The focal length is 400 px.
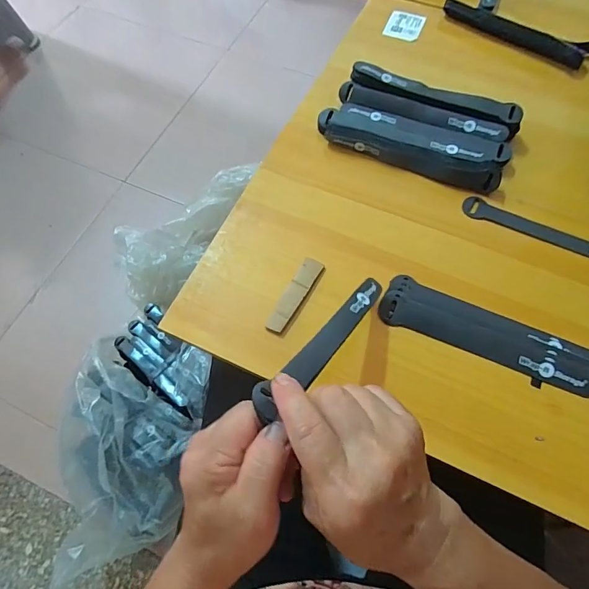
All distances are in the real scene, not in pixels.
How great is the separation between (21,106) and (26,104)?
0.063 ft

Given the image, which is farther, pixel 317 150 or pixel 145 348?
pixel 145 348

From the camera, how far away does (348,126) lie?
0.473 meters

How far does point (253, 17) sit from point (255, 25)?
0.092 ft

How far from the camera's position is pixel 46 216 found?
138.9 centimetres

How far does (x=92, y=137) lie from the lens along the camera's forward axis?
155.0cm

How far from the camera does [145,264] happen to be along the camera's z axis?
82.8 centimetres

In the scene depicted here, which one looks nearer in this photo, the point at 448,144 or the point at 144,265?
the point at 448,144

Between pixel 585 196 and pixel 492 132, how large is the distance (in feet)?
0.424

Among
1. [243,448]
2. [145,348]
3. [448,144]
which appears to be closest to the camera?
[243,448]

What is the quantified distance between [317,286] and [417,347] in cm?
11.3

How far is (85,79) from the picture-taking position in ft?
4.993

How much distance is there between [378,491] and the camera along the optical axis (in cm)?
19.2

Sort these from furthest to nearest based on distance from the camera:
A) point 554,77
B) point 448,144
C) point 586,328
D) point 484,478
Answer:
point 554,77 > point 448,144 > point 586,328 > point 484,478

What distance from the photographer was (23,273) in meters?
1.325

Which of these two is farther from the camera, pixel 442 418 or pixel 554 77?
pixel 554 77

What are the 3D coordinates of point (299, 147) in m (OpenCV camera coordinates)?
(0.005, -0.172, 0.466)

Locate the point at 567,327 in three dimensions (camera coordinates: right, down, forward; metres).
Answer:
(0.257, 0.031, 0.374)

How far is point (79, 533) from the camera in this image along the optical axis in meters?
0.635

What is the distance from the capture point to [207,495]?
0.208 metres

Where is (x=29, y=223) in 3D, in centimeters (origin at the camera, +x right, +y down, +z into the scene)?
(-90.2, -24.2, 135.2)

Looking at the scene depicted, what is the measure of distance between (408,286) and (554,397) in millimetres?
159

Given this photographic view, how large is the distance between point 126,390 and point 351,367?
49.4 cm
